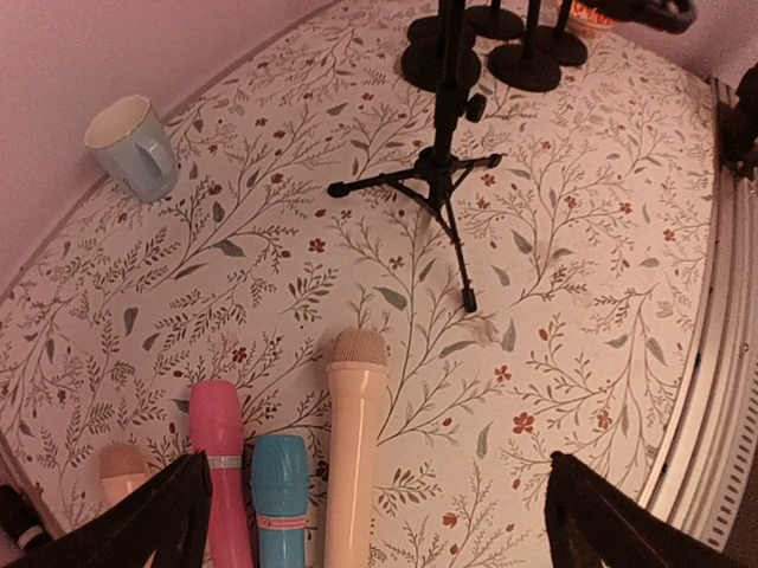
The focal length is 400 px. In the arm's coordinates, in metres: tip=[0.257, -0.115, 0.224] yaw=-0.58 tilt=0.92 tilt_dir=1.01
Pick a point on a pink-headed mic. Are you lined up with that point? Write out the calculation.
Pink-headed mic: pixel (217, 431)
Going straight down, the gripper lands at: (384, 474)
Offset right in the picture: about -0.125 m
Offset up in the picture: about 0.026 m
Picture right, in the arm's axes = (cos(yaw), sin(yaw)) = (cos(-0.58), sin(-0.58)) = (0.836, -0.548)
Picture up, in the arm's axes = (-sin(yaw), cos(yaw)) = (0.548, 0.836)
Move = offset right * picture right + offset up * picture up = -0.125 * (0.836, -0.548) + 0.026 * (0.548, 0.836) = (-0.090, 0.090) m
Target = tip + move = (0.257, -0.115) + (-0.090, 0.090) = (0.167, -0.025) m
Length of the move = sqrt((-0.090)^2 + 0.090^2) = 0.127 m
Lined up (within 0.02 m)? 0.127 >= 0.02, so no
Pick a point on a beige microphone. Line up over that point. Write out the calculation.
Beige microphone: pixel (357, 372)
Going straight down, the gripper lands at: (384, 474)
Offset right in the picture: about -0.019 m
Offset up in the picture: about 0.074 m
Picture right, in the arm's axes = (cos(yaw), sin(yaw)) = (cos(-0.58), sin(-0.58)) = (0.836, -0.548)
Picture up, in the arm's axes = (-sin(yaw), cos(yaw)) = (0.548, 0.836)
Move = offset right * picture right + offset up * picture up = -0.019 * (0.836, -0.548) + 0.074 * (0.548, 0.836) = (0.025, 0.072) m
Target = tip + move = (0.257, -0.115) + (0.025, 0.072) = (0.282, -0.043) m
Length of the move = sqrt(0.025^2 + 0.072^2) = 0.076 m
Lined up before moving (within 0.02 m)? 0.076 >= 0.02, so no
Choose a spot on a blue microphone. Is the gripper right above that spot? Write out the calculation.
Blue microphone: pixel (280, 482)
Going straight down, the gripper lands at: (384, 474)
Offset right in the picture: about -0.074 m
Offset up in the picture: about -0.008 m
Picture right, in the arm's axes = (cos(yaw), sin(yaw)) = (cos(-0.58), sin(-0.58)) = (0.836, -0.548)
Picture up, in the arm's axes = (-sin(yaw), cos(yaw)) = (0.548, 0.836)
Move = offset right * picture right + offset up * picture up = -0.074 * (0.836, -0.548) + (-0.008) * (0.548, 0.836) = (-0.066, 0.034) m
Target = tip + move = (0.257, -0.115) + (-0.066, 0.034) = (0.191, -0.081) m
Length of the move = sqrt((-0.066)^2 + 0.034^2) = 0.074 m
Lined up (within 0.02 m)? 0.074 >= 0.02, so no
